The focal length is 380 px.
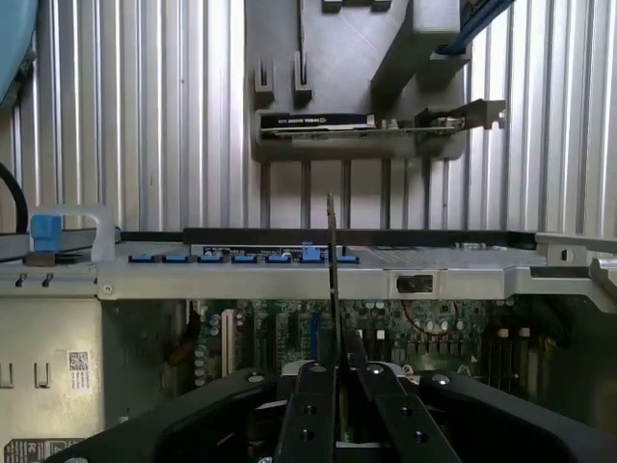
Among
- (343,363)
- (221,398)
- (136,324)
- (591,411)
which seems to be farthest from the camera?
(591,411)

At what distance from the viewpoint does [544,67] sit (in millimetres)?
375

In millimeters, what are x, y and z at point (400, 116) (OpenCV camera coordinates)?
(89, -115, 363)

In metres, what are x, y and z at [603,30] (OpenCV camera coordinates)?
(0.294, -0.205, 0.375)

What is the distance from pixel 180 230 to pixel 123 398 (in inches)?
6.79

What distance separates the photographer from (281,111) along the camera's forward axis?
1.178 feet

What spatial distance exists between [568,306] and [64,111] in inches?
19.23

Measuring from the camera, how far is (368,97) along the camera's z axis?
36.1 cm

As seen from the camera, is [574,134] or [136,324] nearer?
[136,324]

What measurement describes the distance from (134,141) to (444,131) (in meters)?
0.287

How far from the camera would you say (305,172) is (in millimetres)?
374

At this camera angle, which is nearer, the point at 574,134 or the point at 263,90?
the point at 263,90

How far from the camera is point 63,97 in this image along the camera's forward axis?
0.363 m

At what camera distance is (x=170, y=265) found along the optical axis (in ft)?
0.711

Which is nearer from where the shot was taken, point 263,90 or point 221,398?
point 221,398

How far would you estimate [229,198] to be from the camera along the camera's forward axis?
0.372 m

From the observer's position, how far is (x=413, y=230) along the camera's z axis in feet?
1.199

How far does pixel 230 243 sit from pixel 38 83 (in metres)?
0.242

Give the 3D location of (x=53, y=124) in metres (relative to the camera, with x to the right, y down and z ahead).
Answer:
(-0.246, -0.107, 0.363)

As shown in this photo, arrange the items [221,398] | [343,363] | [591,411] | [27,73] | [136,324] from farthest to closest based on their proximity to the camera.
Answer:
[27,73] → [591,411] → [136,324] → [343,363] → [221,398]

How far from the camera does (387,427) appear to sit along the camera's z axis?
7.8 cm

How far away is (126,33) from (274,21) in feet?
0.469

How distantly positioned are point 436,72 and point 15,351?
37.9cm
